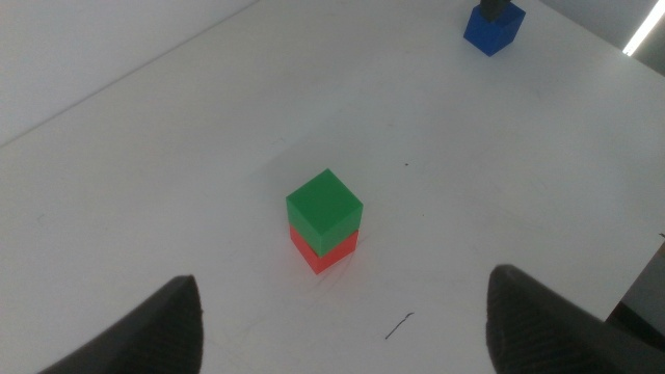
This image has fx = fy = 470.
depth of the point at x=363, y=159
(a) 18.7 cm
(b) 10.6 cm
(c) 58.2 cm
(d) 33.0 cm
(c)

Which is nearer to the camera, would you say: the point at x=561, y=215 or the point at x=152, y=298?
(a) the point at x=561, y=215
(b) the point at x=152, y=298
(b)

Along the viewing direction, how far away is the point at x=592, y=234?
(a) 236.1 cm
(b) 110.5 cm
(c) 51.7 cm
(c)

I'm wondering how far the point at x=36, y=39 is from the point at x=578, y=181.
(a) 62.5 cm
(b) 29.2 cm
(a)

From this vantage point, how far off is the point at x=556, y=199?
(a) 53.9 cm
(b) 30.9 cm
(c) 94.2 cm
(a)

The point at x=578, y=181 — depth?
(a) 27.4 cm
(b) 55.2 cm
(b)

